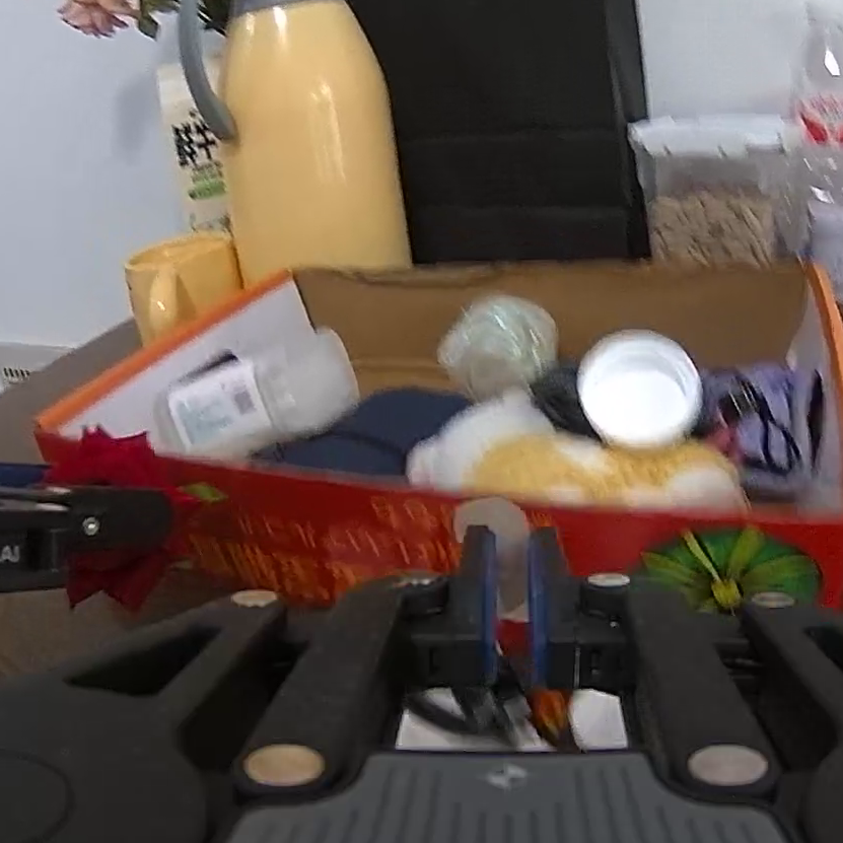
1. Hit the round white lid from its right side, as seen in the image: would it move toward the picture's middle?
yes
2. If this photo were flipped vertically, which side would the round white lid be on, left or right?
right
